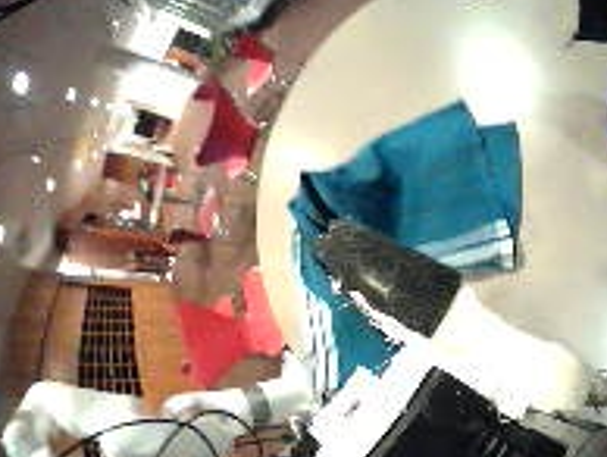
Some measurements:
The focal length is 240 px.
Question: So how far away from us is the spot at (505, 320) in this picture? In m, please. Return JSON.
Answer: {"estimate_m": 0.20}

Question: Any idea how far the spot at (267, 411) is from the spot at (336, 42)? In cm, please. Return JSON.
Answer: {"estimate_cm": 91}

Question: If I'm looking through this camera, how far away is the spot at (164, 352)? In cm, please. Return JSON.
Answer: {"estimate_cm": 274}

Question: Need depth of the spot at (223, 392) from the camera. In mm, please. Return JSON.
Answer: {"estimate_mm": 406}

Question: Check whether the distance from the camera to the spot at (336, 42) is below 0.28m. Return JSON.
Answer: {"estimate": false}

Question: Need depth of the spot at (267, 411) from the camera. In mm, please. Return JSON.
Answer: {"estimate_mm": 401}

